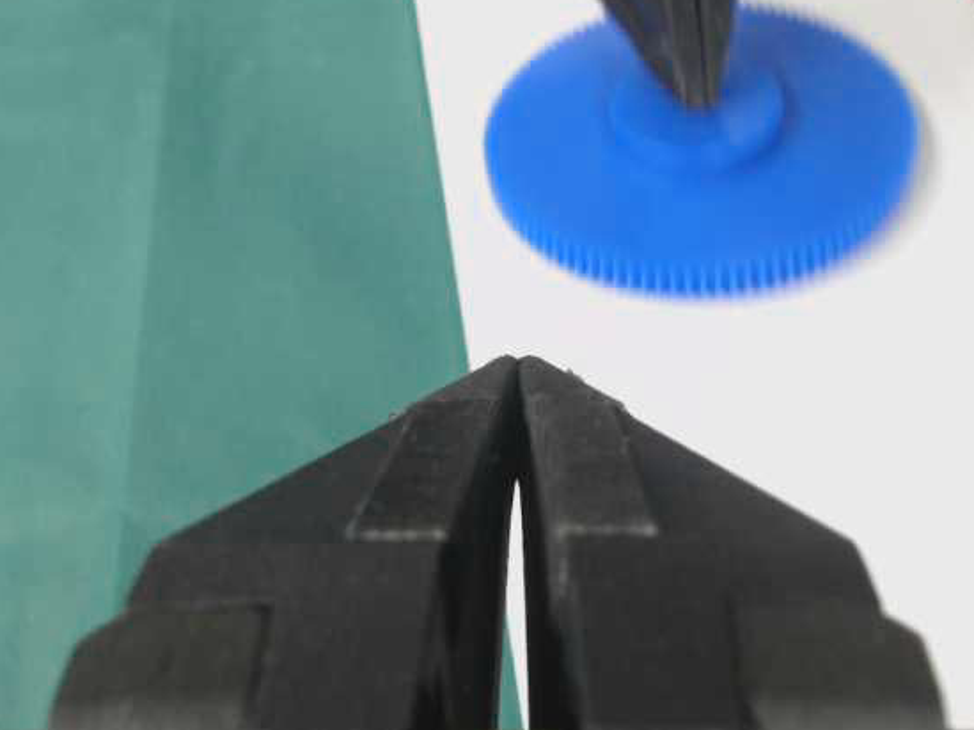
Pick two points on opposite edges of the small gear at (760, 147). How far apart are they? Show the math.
Physical size ≈ 14.9 cm
Opposite edges: (491, 178), (914, 130)
Size in the image = √((914 − 491)² + (178 − 130)²) = 426 px
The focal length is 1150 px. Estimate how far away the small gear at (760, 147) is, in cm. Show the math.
Distance from the camera = focal length × physical size ÷ size in the image = 1150 × 14.9 ÷ 426 = 40.2 cm
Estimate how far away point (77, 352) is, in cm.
43.8
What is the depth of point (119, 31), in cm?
55.3
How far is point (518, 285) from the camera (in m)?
0.398
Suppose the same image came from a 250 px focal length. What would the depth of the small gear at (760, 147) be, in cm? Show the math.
Distance from the camera = focal length × physical size ÷ size in the image = 250 × 14.9 ÷ 426 = 8.7 cm
